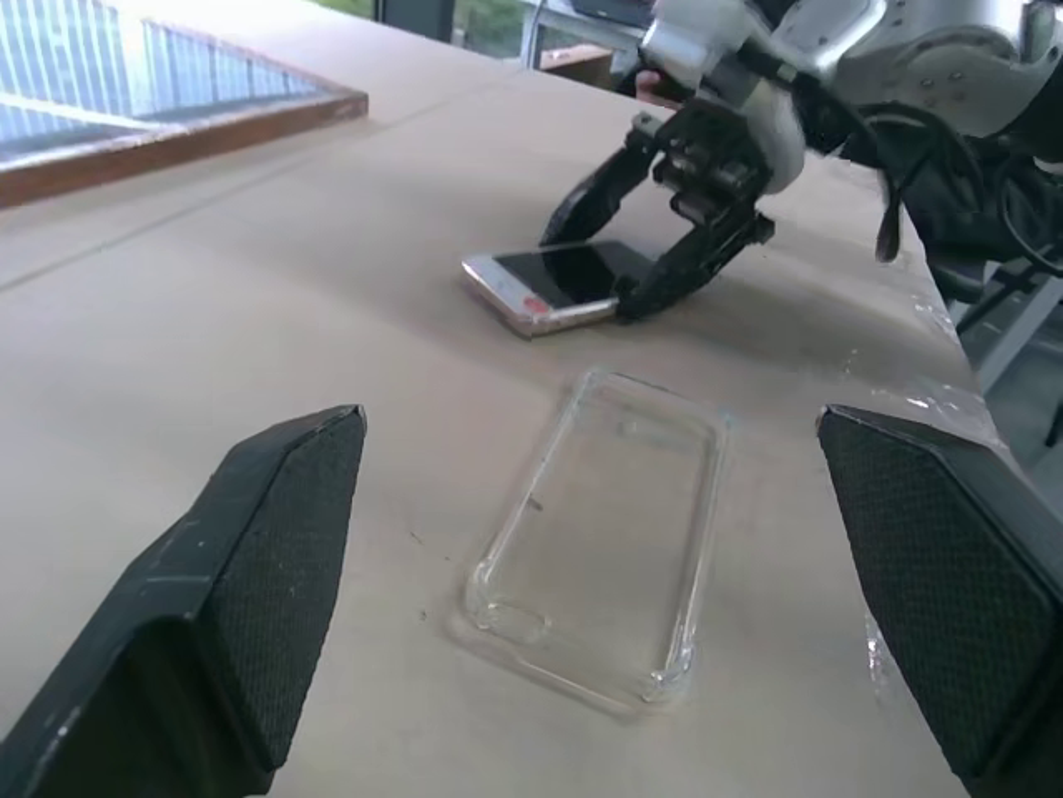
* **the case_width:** 56 millimetres
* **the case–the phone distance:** 136 millimetres
